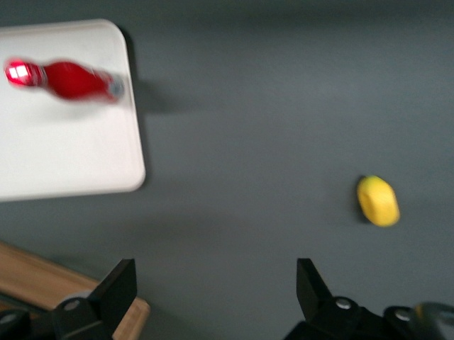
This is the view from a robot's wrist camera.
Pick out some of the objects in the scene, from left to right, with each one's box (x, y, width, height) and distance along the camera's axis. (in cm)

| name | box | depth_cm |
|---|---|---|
| white tray | [0, 20, 145, 180] | 45.5 |
| brown wooden board | [0, 242, 150, 98] | 45.0 |
| red bottle | [4, 59, 120, 43] | 31.3 |
| yellow lemon | [357, 176, 43, 51] | 42.5 |

